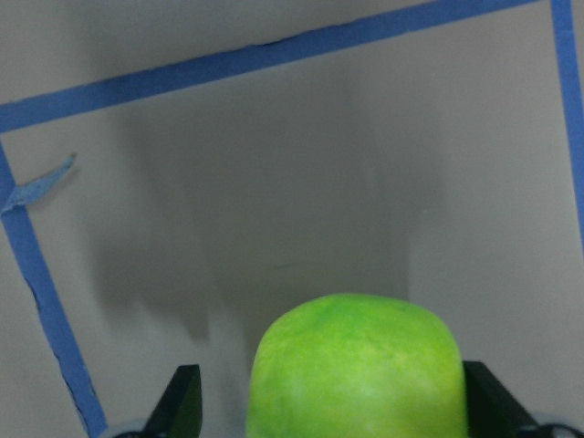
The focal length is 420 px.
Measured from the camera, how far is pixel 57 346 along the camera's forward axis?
0.169m

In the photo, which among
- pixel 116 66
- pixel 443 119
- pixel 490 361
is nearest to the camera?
pixel 116 66

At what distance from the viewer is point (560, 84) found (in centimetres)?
18.4

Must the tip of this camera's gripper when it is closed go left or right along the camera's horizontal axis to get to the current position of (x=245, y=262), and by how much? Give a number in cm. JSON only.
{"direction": "left", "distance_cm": 3.3}

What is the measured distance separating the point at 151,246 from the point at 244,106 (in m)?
0.067

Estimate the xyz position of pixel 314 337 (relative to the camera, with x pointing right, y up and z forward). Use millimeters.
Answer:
(6, -40, 141)

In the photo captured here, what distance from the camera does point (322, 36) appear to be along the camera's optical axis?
164mm

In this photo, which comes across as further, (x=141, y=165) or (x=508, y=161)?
(x=508, y=161)

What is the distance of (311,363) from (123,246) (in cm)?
8.6

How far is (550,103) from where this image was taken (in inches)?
7.26

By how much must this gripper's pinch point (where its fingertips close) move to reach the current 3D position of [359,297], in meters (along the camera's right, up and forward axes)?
(0.012, 0.029, -0.002)

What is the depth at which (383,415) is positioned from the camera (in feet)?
0.419

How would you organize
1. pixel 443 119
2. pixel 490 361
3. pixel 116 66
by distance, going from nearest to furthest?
pixel 116 66 → pixel 443 119 → pixel 490 361

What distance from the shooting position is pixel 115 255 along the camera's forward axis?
166 millimetres

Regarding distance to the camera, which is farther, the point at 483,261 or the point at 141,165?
the point at 483,261

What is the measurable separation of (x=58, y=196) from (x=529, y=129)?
0.196 m

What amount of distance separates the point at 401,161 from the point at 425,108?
0.079ft

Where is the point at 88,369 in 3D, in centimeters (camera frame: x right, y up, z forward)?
(-8.4, -6.1, 17.1)

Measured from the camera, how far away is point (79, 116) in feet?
0.512

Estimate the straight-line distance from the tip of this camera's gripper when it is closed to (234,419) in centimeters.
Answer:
5.6

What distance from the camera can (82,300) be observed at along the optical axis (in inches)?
6.55

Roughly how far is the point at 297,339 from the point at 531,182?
128mm

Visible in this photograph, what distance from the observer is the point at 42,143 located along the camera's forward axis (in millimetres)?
155

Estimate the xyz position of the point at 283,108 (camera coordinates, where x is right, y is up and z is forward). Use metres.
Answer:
(-0.005, 0.043, 0.166)

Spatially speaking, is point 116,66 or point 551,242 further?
point 551,242

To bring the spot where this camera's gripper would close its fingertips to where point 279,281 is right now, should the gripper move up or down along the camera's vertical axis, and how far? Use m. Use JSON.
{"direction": "up", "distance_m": 0.032}

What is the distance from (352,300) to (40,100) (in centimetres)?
13.5
